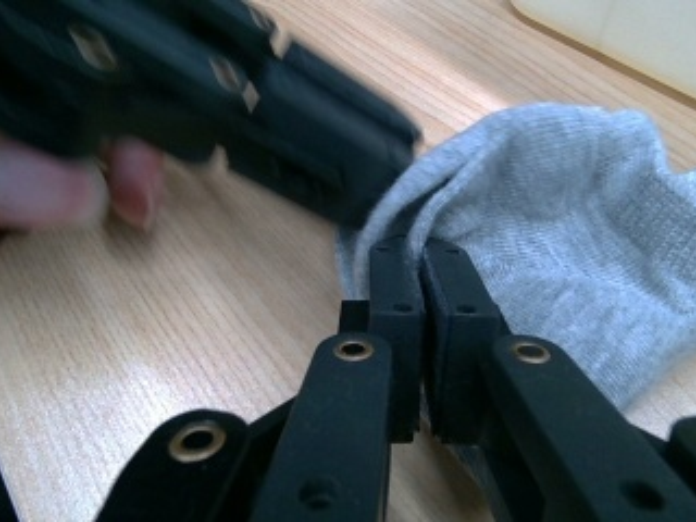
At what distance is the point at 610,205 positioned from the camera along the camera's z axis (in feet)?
0.305

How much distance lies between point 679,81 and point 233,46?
0.143 metres

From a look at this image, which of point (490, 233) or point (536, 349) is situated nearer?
point (536, 349)

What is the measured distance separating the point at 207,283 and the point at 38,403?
4.8 centimetres

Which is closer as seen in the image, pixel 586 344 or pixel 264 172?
pixel 586 344

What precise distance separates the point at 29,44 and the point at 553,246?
0.100 meters

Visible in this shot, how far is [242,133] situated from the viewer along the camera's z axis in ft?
0.323

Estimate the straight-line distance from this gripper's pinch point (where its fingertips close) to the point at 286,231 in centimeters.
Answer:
4.5

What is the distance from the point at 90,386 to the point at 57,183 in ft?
0.160

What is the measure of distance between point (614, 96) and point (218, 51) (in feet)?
0.436

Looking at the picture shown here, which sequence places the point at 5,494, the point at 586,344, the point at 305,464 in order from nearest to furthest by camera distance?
the point at 305,464, the point at 586,344, the point at 5,494

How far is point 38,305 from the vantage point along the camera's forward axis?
0.431 ft

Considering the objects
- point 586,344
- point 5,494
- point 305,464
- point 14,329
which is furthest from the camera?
point 14,329

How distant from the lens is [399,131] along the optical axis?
101 mm

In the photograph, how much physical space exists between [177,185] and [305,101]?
0.070m

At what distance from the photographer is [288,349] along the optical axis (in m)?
0.119

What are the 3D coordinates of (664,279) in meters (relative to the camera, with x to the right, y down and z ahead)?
(0.060, 0.004, 0.086)

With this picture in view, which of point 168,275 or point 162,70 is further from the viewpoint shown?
point 168,275

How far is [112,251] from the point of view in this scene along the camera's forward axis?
13.9 centimetres

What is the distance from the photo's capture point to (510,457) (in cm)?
6.4

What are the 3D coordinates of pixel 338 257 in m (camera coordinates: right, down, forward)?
(-0.002, -0.001, 0.128)

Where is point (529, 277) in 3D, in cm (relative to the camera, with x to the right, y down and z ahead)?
(3.6, 0.3, 9.1)

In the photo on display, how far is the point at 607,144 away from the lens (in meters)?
0.090

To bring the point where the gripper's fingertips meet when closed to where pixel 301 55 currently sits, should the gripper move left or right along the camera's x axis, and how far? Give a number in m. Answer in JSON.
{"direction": "left", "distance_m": 0.025}

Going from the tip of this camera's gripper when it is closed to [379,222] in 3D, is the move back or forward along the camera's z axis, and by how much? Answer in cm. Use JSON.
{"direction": "back", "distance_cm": 1.7}

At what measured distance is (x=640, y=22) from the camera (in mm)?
149

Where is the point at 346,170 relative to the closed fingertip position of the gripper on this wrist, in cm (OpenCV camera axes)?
(-1.5, -2.5, -1.5)
